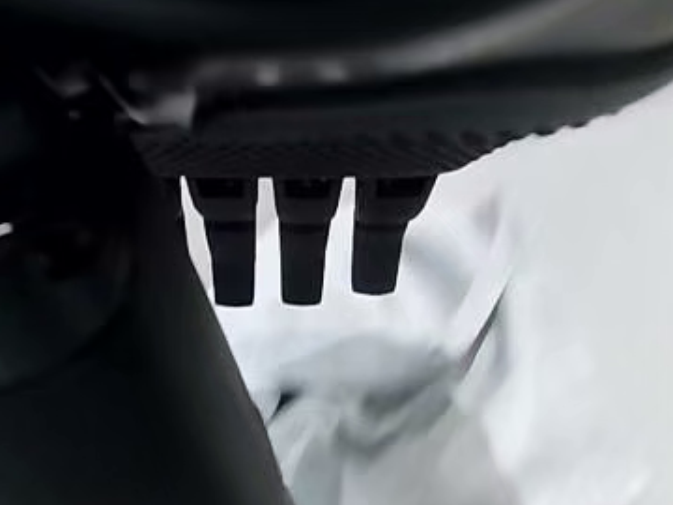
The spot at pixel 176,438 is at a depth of 2.7 inches.
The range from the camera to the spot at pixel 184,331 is 2.7 inches.
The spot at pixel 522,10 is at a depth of 2.6 inches.
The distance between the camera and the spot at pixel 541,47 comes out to 2.8 inches.
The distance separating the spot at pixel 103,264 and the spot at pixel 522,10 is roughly 2.1 inches.
